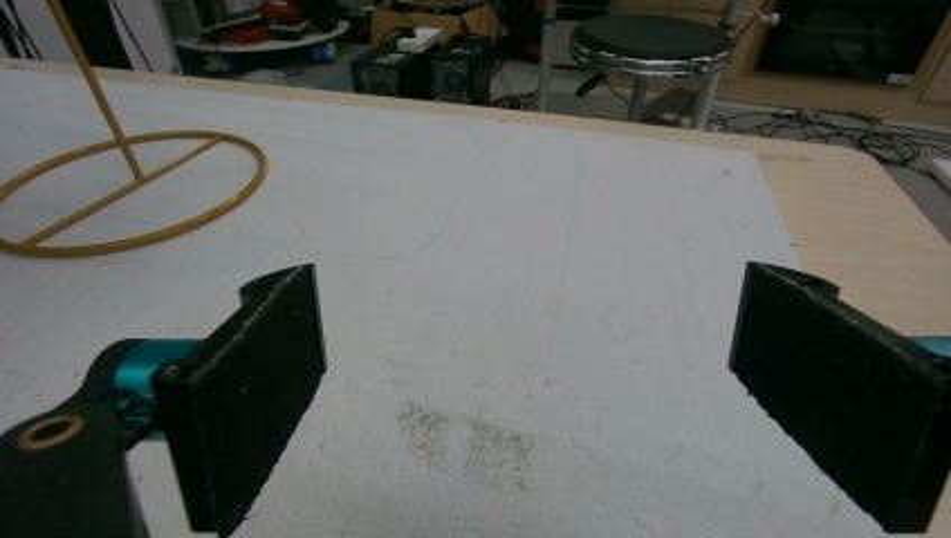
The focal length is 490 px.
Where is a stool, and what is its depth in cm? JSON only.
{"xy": [644, 48], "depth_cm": 89.3}
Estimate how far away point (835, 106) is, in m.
2.13
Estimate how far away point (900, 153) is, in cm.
181.5
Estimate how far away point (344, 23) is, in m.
2.65
